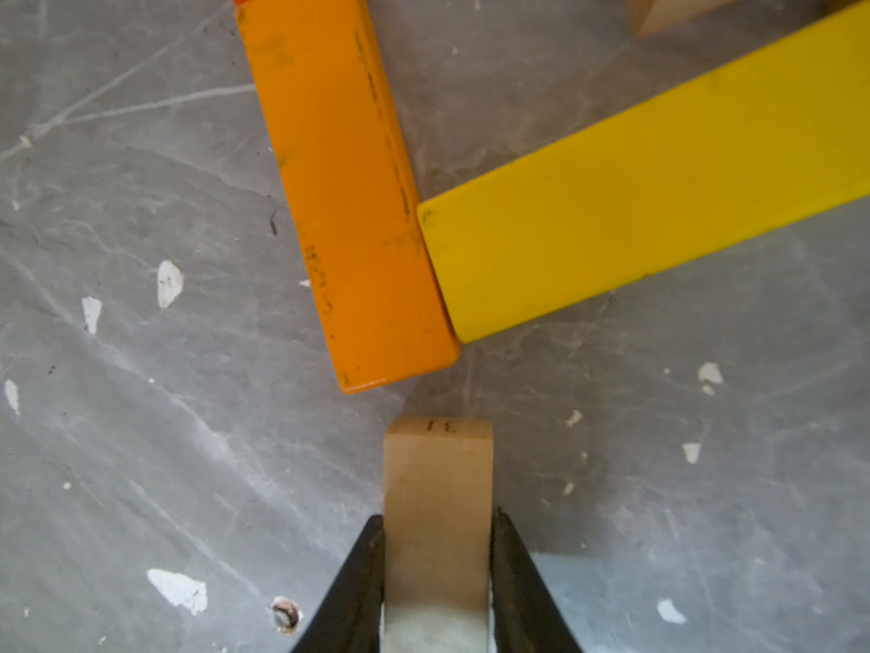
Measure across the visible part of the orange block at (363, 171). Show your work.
Real size ≈ 2.9 cm
Endpoints: (286, 193), (407, 160)
Size in pixels = √((407 − 286)² + (193 − 160)²) = 125 px
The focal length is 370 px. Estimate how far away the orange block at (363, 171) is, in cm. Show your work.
Depth = focal length × real size / size in pixels = 370 × 2.9 / 125 = 8.6 cm
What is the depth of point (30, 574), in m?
0.128
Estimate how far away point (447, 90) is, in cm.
9.2
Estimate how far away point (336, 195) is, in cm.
8.3
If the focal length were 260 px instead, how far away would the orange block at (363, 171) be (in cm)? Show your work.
Depth = focal length × real size / size in pixels = 260 × 2.9 / 125 = 6.0 cm
